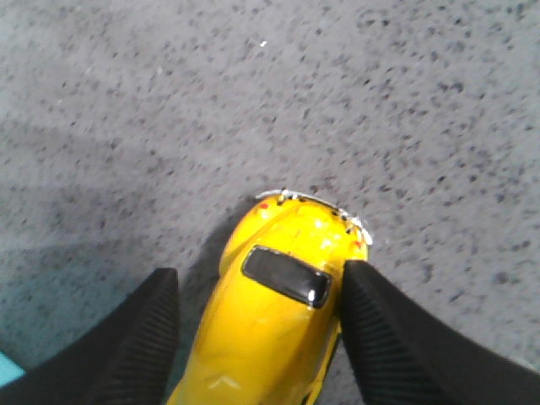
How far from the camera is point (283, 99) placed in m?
0.163

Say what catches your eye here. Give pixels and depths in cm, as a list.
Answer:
- beetle (278,330): 10.6 cm

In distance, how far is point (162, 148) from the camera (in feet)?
0.584

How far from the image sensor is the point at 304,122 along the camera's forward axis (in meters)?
0.161

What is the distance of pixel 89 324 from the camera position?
7.44 inches

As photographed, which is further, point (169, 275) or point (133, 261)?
point (133, 261)

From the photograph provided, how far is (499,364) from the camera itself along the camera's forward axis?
0.216ft

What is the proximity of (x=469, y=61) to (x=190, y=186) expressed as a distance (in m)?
0.115

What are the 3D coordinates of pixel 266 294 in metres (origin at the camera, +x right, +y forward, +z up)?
(-0.001, 0.108, -0.028)

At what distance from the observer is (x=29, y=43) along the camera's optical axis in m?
0.197

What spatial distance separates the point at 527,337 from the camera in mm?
140

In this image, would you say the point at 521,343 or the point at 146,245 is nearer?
the point at 521,343

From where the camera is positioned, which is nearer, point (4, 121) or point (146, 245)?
point (146, 245)

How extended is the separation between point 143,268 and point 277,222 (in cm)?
8.8

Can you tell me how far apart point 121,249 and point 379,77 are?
129 mm

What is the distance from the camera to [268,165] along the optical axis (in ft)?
0.541

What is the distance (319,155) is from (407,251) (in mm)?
48

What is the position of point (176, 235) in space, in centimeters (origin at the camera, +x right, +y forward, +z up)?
(-4.0, 17.7, -2.1)
